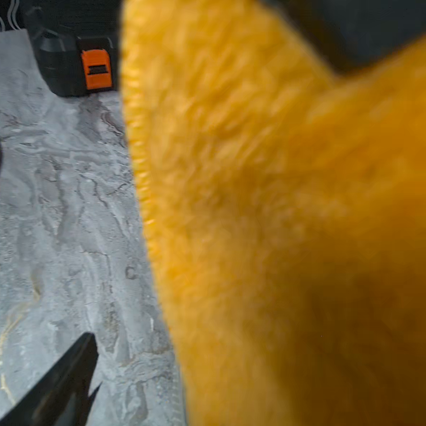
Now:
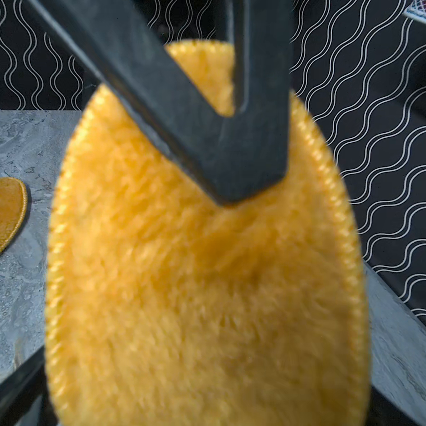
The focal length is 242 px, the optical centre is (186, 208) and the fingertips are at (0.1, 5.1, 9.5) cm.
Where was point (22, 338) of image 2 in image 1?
[35, 269]
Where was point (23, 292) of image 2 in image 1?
[22, 229]
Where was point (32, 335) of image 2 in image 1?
[45, 265]
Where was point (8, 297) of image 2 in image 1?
[8, 237]
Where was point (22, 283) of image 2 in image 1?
[18, 221]
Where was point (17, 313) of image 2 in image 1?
[22, 249]
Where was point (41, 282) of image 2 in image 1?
[38, 216]
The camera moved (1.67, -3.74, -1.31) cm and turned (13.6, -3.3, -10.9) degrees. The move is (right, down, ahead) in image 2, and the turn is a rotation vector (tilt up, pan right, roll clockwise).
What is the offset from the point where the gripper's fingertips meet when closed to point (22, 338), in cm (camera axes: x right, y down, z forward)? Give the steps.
In image 1: (35, 269)
Lens distortion: small, but non-square pixels can throw off triangulation
Estimated depth ≈ 24.3 cm
Right of the camera ≈ -16.4 cm
Down from the camera ≈ 12.2 cm
From the fingertips = (right, down, depth) - fingertips = (-16.4, 12.2, 24.3) - (0.1, 5.1, 9.5) = (-16.5, 7.1, 14.8) cm
Between the fingers? no
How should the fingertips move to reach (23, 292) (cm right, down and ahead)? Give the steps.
In image 1: (22, 229)
Lens distortion: small, but non-square pixels can throw off triangulation
Estimated depth ≈ 26.9 cm
Right of the camera ≈ -18.1 cm
Down from the camera ≈ 8.7 cm
From the fingertips = (right, down, depth) - fingertips = (-18.1, 8.7, 26.9) - (0.1, 5.1, 9.5) = (-18.2, 3.6, 17.4) cm
Between the fingers? no
